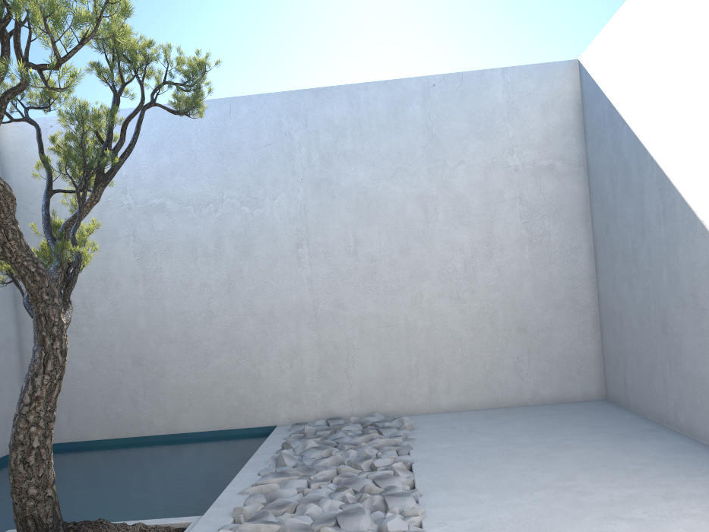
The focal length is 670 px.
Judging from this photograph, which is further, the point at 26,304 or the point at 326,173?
the point at 326,173

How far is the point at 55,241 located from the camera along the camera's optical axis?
300 centimetres

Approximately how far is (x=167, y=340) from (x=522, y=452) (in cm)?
311

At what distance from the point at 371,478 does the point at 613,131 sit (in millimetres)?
3024

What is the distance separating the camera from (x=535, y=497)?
305 cm

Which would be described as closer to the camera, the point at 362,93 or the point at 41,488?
the point at 41,488

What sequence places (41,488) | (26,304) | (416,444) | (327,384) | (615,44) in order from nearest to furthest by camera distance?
1. (41,488)
2. (26,304)
3. (416,444)
4. (615,44)
5. (327,384)

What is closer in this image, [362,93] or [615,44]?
[615,44]

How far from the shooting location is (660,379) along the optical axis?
4.32 meters

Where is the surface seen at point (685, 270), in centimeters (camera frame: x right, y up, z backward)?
(189, -3, -388)

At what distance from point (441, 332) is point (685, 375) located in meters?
1.99

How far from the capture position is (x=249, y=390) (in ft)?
18.2

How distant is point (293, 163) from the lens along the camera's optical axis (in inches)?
221

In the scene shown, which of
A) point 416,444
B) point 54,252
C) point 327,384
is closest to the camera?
point 54,252

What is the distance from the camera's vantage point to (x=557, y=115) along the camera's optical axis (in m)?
5.55

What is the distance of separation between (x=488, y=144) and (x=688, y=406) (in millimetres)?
2595

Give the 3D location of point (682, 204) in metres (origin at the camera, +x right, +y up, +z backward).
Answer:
(1.86, 0.35, -3.86)

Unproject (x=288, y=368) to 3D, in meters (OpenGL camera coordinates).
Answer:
(-0.55, -0.86, -5.55)

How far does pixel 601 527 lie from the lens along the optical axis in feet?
8.54

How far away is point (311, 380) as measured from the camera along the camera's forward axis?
553 cm

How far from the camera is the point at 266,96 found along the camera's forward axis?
5661 millimetres

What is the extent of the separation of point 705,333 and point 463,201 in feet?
7.58

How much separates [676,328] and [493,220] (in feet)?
6.09
